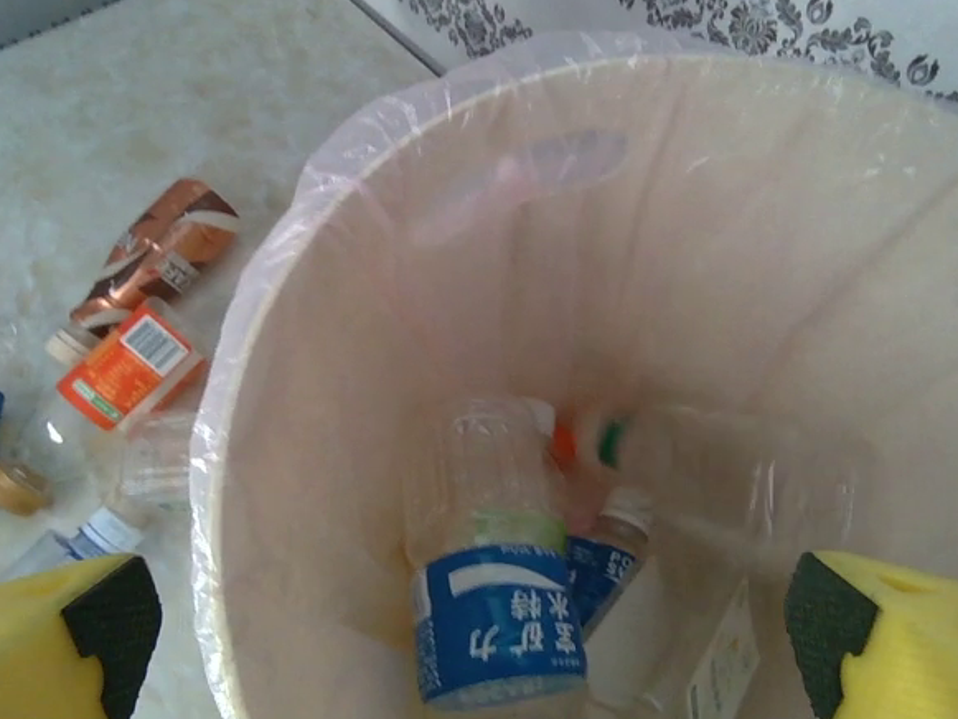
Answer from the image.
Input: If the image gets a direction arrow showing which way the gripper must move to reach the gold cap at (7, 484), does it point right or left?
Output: left
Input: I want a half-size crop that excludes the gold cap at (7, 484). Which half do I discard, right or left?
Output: left
